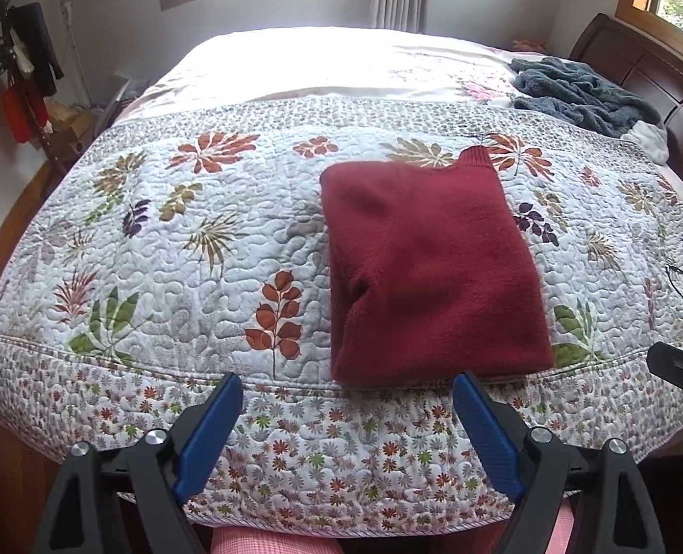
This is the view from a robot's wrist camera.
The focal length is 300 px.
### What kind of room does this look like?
It looks like a bedroom, with a large bed filling most of the view.

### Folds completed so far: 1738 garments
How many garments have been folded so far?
1738 garments

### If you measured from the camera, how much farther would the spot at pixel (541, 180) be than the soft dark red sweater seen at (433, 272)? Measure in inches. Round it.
6 inches

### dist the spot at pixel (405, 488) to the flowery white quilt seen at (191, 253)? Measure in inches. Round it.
14 inches

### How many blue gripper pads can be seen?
Two

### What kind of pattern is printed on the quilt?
Colourful leaves and small flowers

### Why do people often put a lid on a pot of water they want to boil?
The lid keeps heat and steam in, so the water boils faster.

